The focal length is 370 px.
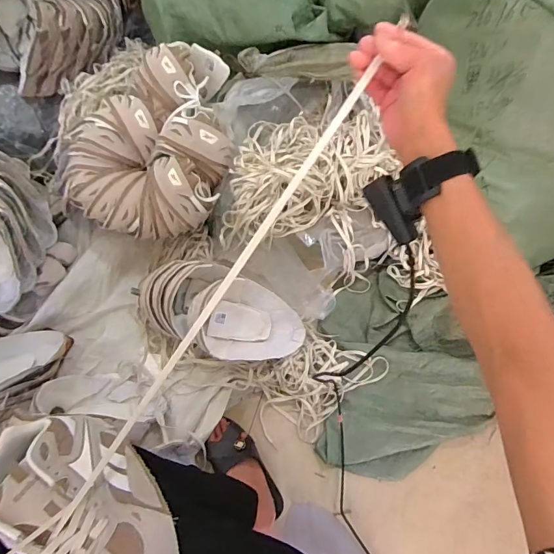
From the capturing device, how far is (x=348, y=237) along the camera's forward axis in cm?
82.2

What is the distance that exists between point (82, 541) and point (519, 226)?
857 millimetres

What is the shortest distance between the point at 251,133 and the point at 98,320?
55.6 centimetres

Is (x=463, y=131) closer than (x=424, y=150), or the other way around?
(x=424, y=150)

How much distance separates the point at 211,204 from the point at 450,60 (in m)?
0.560

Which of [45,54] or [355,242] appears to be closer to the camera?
[355,242]

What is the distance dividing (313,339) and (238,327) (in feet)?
0.555

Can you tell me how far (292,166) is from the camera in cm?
72.8

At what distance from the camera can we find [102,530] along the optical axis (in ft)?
1.205

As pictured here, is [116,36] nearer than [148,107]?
No

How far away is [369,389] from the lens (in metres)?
0.805

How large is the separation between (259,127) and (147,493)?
2.329ft

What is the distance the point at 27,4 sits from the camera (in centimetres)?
101.4

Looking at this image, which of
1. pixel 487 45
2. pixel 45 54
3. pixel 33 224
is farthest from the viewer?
pixel 45 54

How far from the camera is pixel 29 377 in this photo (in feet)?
2.430

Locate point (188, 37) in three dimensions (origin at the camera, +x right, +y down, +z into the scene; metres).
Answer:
(-0.220, -0.599, 0.947)

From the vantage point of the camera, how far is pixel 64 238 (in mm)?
923

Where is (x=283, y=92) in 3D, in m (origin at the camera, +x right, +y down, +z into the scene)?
(0.015, -0.440, 0.895)

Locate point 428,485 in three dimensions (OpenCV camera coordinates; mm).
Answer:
(299, 413, 724)

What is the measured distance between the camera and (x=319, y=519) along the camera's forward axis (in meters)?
0.619

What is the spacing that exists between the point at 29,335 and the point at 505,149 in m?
1.057

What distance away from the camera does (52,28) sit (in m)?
0.921

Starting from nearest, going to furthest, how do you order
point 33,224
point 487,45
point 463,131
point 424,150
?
point 424,150 < point 487,45 < point 463,131 < point 33,224
